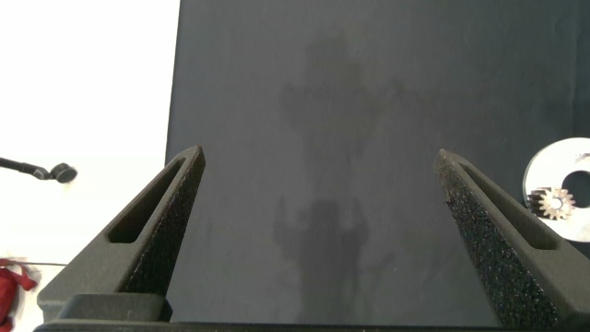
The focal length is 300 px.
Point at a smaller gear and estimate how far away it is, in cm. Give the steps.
Pixel: (551, 202)
Edges: (551, 188), (551, 219)
Span in the image = 219 − 188 = 31 px
Real span ≈ 4.0 cm
Distance = focal length × real span ÷ span in the image = 300 × 4.0 ÷ 31 = 38.7 cm
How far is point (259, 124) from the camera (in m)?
0.47
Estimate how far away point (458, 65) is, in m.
0.45
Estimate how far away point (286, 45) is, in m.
0.48
